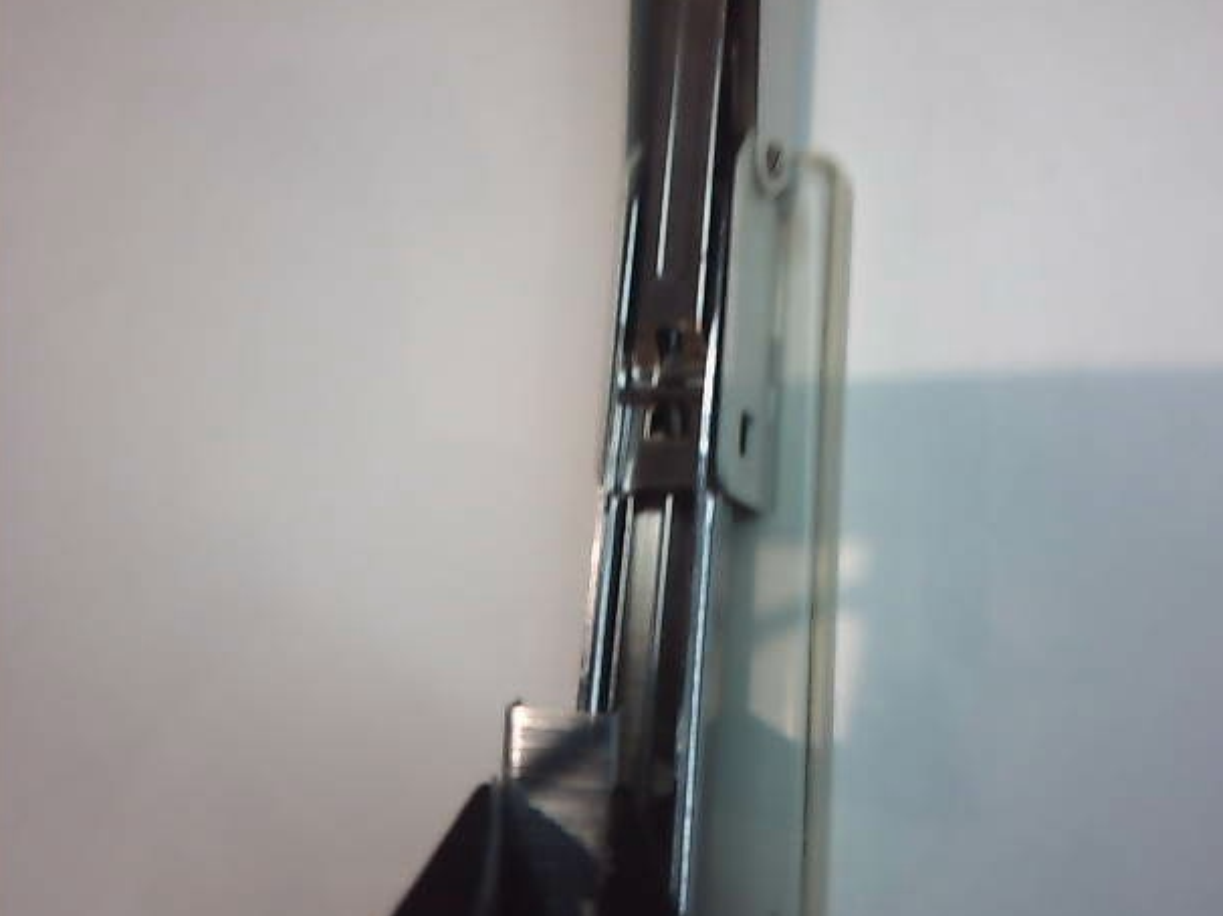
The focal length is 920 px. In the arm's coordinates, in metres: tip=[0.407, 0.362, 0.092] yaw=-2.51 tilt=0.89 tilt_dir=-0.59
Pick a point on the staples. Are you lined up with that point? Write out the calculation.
Staples: pixel (560, 749)
Where the gripper would land if it went straight down: (551, 812)
Offset right in the picture ≈ 0.001 m
Offset up in the picture ≈ 0.007 m
Picture right, in the arm's axes = (cos(yaw), sin(yaw)) = (cos(-2.51), sin(-2.51)) = (-0.807, -0.590)
Picture up, in the arm's axes = (-sin(yaw), cos(yaw)) = (0.590, -0.807)
Move = offset right · picture right + offset up · picture up = 0.001 · (-0.807, -0.590) + 0.007 · (0.590, -0.807) = (0.003, -0.006) m
Target = tip + move = (0.407, 0.362) + (0.003, -0.006) = (0.410, 0.356) m
Distance to move = √(0.003² + (-0.006)²) = 0.007 m
Lined up (within 0.02 m)? 0.007 < 0.02, so yes
